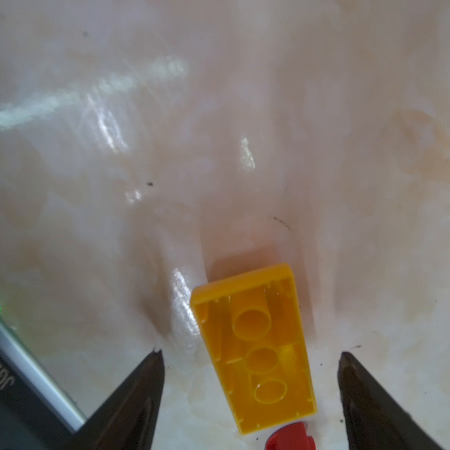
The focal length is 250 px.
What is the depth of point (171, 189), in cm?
8.4
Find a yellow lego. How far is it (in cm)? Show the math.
Location: (244, 308)
Opposite edges: (212, 362), (303, 337)
Span in the image = √((303 - 212)² + (362 - 337)²) = 94 px
Real span ≈ 3.2 cm
Depth = focal length × real span / span in the image = 250 × 3.2 / 94 = 8.5 cm
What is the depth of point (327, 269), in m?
0.10
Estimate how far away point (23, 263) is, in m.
0.09
